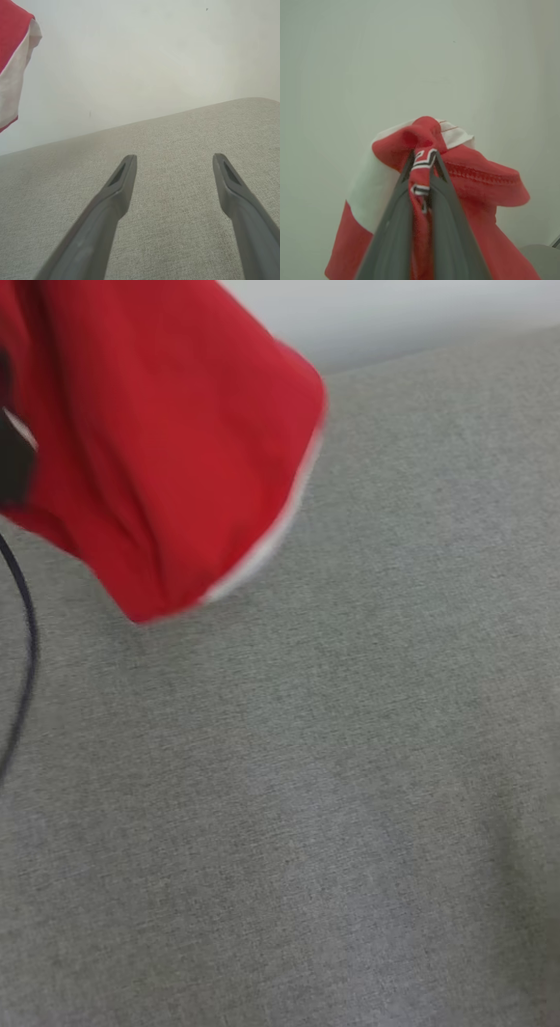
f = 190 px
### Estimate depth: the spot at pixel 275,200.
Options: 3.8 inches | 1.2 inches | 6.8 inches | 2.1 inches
6.8 inches

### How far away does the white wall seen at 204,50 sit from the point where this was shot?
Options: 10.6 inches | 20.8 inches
20.8 inches

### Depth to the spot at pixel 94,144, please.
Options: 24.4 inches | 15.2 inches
15.2 inches

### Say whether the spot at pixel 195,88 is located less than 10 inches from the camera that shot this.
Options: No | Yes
No

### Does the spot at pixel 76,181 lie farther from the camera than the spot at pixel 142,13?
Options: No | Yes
No

